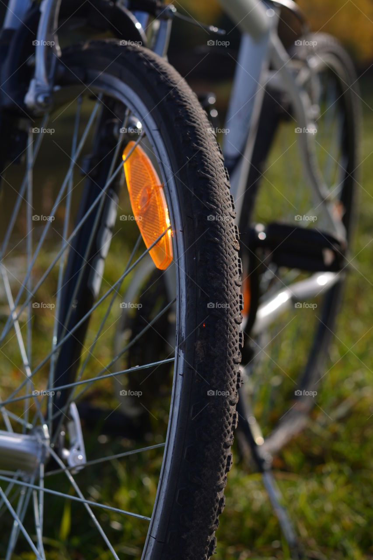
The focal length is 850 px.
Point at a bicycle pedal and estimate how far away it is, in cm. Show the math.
Location: (297, 247)
Edge pixels: (239, 234), (345, 257)
Apparent span = √((345 − 239)² + (257 − 234)²) = 108 px
Physical span ≈ 12.3 cm
Distance = focal length × physical span ÷ apparent span = 850 × 12.3 ÷ 108 = 96.8 cm
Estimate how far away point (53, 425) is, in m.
0.765
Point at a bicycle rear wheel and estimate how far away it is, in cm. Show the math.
Location: (293, 205)
Edge pixels: (270, 453), (320, 33)
Apparent span = √((320 − 270)² + (453 − 33)²) = 423 px
Physical span ≈ 59.5 cm
Distance = focal length × physical span ÷ apparent span = 850 × 59.5 ÷ 423 = 119.6 cm
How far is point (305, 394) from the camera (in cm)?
116.6
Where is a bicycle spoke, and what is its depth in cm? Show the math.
Location: (63, 264)
Edge pixels: (49, 430), (78, 98)
Apparent span = √((78 − 49)² + (430 − 98)²) = 333 px
Physical span ≈ 30.3 cm
Distance = focal length × physical span ÷ apparent span = 850 × 30.3 ÷ 333 = 77.3 cm
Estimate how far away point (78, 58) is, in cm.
75.0
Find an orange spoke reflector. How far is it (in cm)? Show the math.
Location: (148, 204)
Edge pixels: (131, 140), (165, 267)
Apparent span = √((165 − 131)² + (267 − 140)²) = 131 px
Physical span ≈ 10.7 cm
Distance = focal length × physical span ÷ apparent span = 850 × 10.7 ÷ 131 = 69.4 cm
